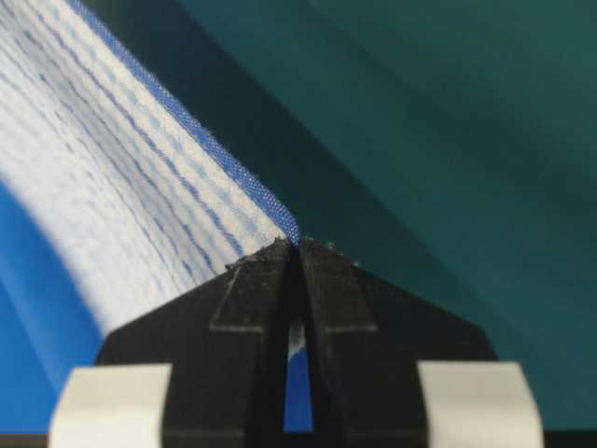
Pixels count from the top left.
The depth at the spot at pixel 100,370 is 7.8 cm.
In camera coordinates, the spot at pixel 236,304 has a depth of 9.9 cm.
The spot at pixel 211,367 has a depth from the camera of 7.9 cm.
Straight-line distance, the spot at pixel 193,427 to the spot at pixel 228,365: 0.9 cm.
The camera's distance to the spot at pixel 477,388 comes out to 7.7 cm.
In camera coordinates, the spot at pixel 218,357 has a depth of 8.0 cm.
